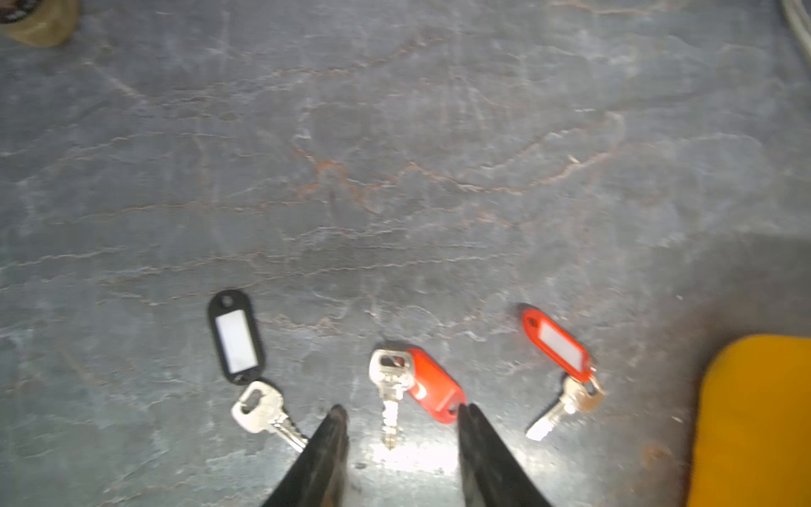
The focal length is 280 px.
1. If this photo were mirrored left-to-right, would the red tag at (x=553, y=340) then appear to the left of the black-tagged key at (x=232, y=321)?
yes
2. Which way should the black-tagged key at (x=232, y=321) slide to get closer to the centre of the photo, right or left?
right
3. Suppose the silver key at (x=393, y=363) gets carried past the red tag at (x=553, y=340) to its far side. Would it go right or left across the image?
right
